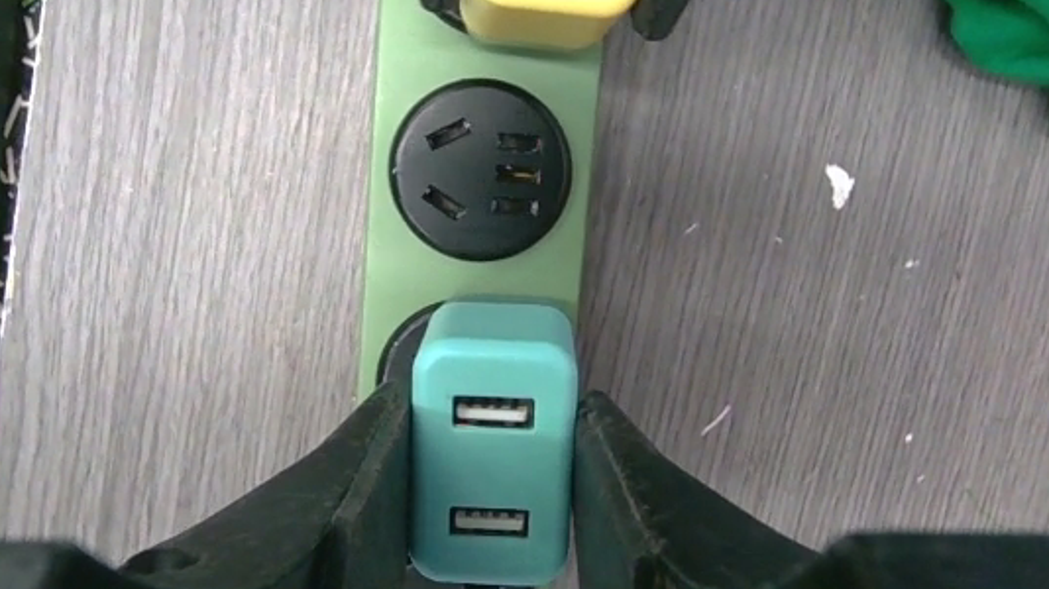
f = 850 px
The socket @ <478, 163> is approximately 1.4 in in width.
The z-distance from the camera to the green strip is 6.6 in.
